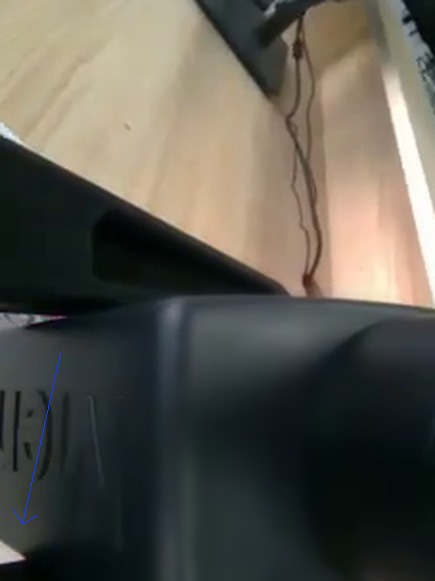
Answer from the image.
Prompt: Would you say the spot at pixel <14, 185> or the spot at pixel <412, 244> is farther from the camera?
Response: The spot at pixel <412, 244>

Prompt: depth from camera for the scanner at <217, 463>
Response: Roughly 65 mm

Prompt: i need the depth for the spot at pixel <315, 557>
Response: Roughly 68 mm

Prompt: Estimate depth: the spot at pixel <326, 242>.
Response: Roughly 848 mm

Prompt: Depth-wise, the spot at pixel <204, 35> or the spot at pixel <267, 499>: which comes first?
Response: The spot at pixel <267, 499>

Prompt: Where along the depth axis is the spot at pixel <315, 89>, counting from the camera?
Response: Roughly 1165 mm

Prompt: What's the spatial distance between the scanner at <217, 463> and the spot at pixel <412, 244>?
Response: Roughly 719 mm

